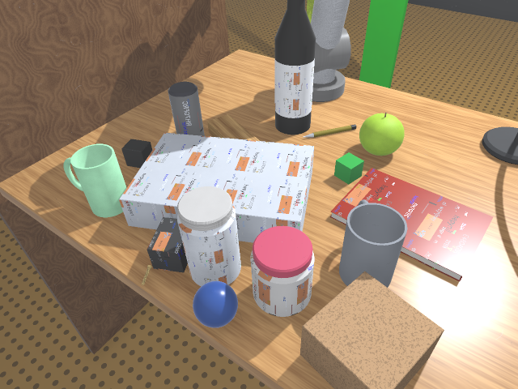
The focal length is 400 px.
The camera depth at the ball seen at x=215, y=304 is 47.1 cm.
Of the jar seen at x=282, y=271 and the box seen at x=228, y=166, the one sitting further away is the box.
The box seen at x=228, y=166 lies at a distance from the jar seen at x=282, y=271 of about 25.7 cm.
Measured from the camera, the farther of the spot at x=199, y=75 and the spot at x=218, y=134 is the spot at x=199, y=75.
Looking through the camera, the spot at x=133, y=148 is about 73.3 cm away.
When the spot at x=246, y=66 and the spot at x=112, y=163 are compared by distance to the camera, the closer is the spot at x=112, y=163.
Judging by eye, the spot at x=457, y=336 is 48.5 cm from the camera.
Measured from the camera, the spot at x=235, y=308 is 48.8 cm away.
